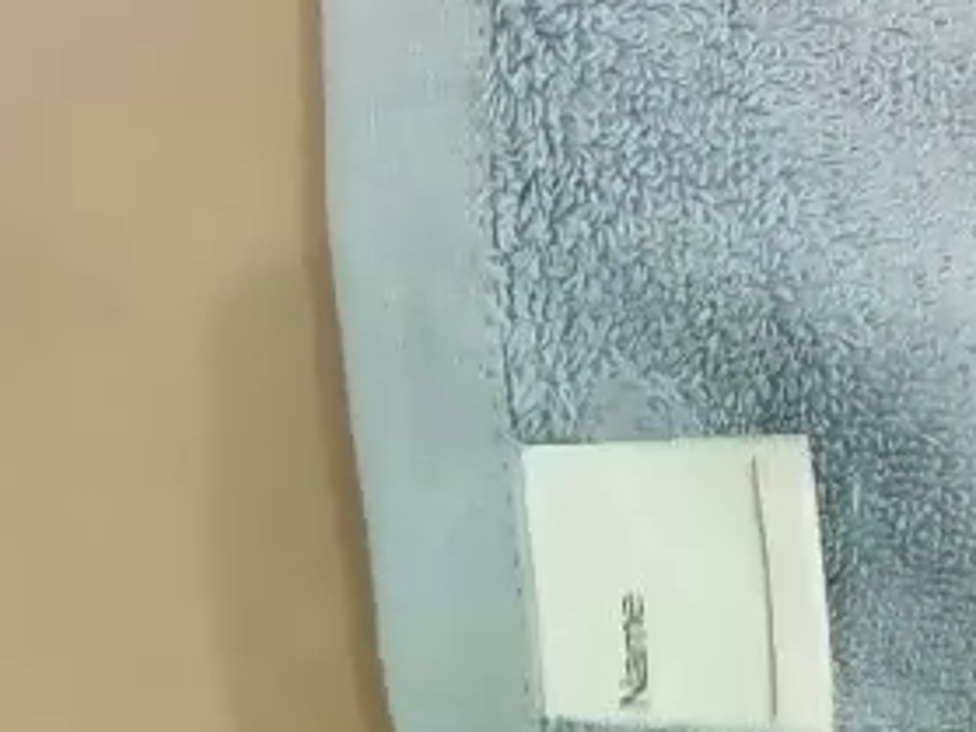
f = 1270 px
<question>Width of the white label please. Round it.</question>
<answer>3 cm</answer>
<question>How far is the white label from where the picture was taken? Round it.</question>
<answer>14 cm</answer>
